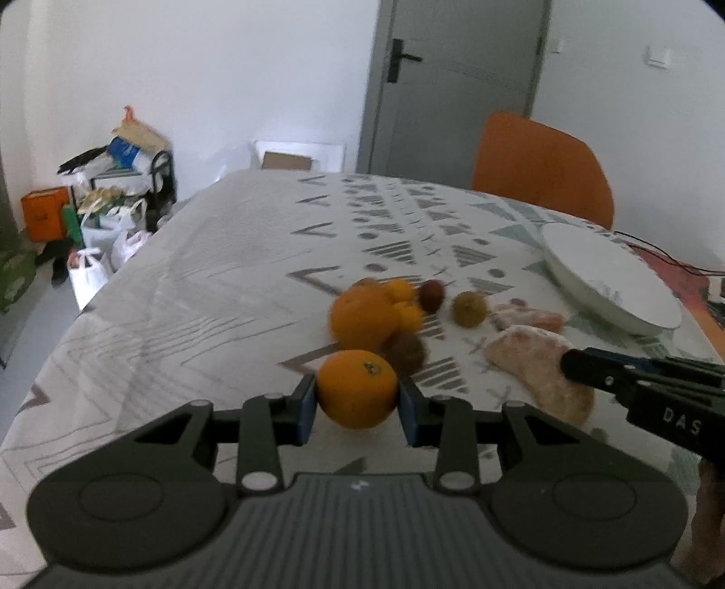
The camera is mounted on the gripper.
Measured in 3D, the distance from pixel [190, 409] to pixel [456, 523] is 78 millimeters.
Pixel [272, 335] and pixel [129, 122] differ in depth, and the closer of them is pixel [272, 335].
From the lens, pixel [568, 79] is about 1089 millimeters away.
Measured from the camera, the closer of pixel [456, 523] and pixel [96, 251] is pixel [456, 523].
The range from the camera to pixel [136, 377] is 167 millimeters.
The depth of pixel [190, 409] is 87 millimeters.
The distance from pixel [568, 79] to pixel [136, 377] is 1815 millimeters.
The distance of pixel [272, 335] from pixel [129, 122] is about 1844 millimeters.
